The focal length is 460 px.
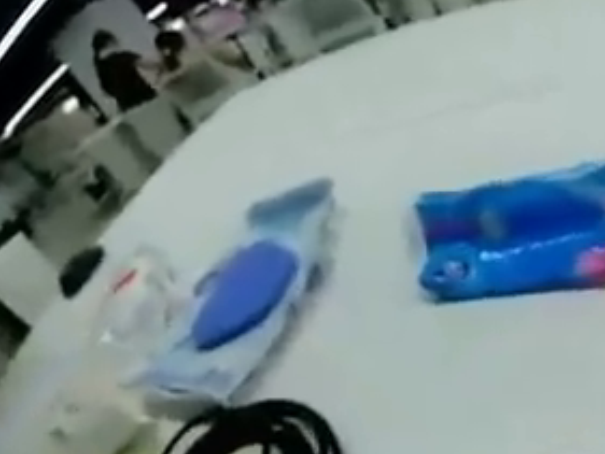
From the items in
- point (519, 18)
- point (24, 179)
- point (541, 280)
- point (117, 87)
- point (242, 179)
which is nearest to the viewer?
point (541, 280)

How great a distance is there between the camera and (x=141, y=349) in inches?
13.16

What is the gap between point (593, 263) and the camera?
0.208 meters

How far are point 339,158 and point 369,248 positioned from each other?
191mm

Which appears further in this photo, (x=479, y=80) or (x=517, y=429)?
(x=479, y=80)

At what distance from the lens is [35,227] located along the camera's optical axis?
15.729 ft

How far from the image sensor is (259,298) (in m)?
0.324

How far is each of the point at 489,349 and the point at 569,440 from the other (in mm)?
65

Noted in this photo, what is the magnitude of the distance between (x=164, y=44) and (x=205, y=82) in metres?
0.372

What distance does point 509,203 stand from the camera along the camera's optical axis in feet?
0.833

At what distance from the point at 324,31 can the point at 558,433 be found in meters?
2.865

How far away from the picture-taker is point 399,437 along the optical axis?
7.55 inches

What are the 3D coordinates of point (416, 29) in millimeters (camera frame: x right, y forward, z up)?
(249, 930, 454)

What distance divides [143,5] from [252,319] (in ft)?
18.907

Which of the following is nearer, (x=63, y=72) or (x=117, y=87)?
(x=117, y=87)

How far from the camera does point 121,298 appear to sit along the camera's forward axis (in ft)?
1.165

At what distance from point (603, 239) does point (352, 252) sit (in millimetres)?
179

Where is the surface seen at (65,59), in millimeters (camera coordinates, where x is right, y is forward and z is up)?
(-2764, 4812, 2246)

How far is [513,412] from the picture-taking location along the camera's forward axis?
0.174 m

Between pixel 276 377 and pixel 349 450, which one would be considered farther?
pixel 276 377

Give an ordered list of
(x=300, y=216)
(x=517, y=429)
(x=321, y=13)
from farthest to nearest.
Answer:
1. (x=321, y=13)
2. (x=300, y=216)
3. (x=517, y=429)

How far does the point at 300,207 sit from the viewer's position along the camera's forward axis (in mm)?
393

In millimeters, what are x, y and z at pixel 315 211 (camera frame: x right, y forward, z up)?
(11, 377, 13)
